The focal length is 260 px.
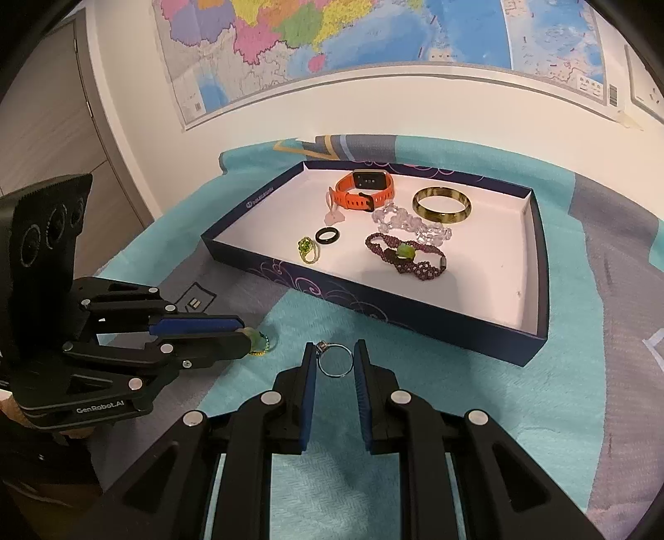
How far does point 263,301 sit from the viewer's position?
0.198 m

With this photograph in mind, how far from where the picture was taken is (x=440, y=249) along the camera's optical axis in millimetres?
195

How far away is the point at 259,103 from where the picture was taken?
0.384 meters

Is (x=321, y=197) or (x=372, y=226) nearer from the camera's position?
(x=372, y=226)

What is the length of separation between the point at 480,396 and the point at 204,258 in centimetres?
28.7

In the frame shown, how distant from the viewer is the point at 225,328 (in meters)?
0.144

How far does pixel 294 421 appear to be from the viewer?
0.073m

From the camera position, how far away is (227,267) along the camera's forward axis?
240mm

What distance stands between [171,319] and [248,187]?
13.13 inches

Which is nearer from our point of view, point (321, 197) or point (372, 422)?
point (372, 422)

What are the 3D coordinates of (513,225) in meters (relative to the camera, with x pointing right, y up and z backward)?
(0.177, 0.061, -0.199)

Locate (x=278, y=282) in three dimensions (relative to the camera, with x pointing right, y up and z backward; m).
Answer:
(-0.045, 0.004, -0.205)

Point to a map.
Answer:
(332, 33)

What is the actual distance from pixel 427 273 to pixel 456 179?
13.5 cm

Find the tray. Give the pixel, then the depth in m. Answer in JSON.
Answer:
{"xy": [415, 322], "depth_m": 0.143}

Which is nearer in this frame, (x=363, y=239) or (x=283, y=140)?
(x=363, y=239)

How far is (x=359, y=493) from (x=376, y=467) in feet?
0.054

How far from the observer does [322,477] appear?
4.06 inches

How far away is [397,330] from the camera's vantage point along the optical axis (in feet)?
0.511

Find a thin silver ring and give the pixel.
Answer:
[335,362]
